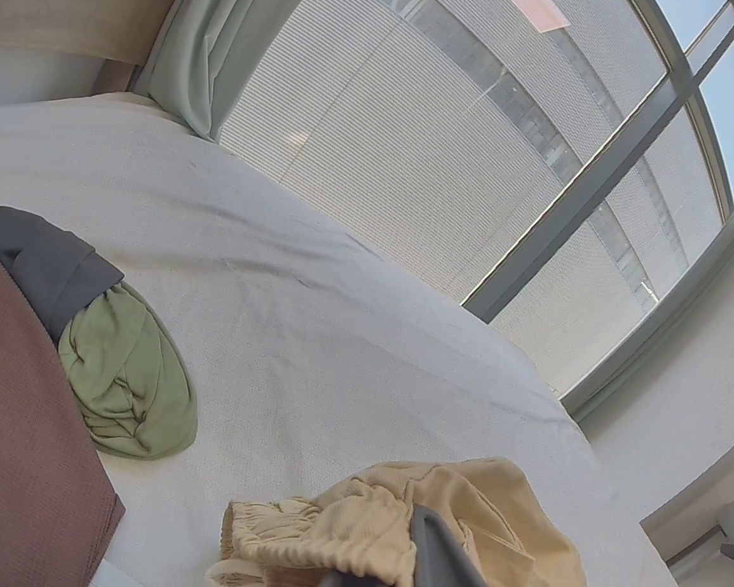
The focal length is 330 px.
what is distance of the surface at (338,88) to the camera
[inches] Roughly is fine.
~42 inches

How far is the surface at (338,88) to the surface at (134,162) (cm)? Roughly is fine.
~79 centimetres

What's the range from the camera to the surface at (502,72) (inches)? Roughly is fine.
~43 inches

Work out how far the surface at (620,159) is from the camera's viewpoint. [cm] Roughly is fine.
~117 centimetres

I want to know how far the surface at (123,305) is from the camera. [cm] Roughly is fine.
~24 centimetres

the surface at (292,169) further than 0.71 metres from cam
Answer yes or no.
yes

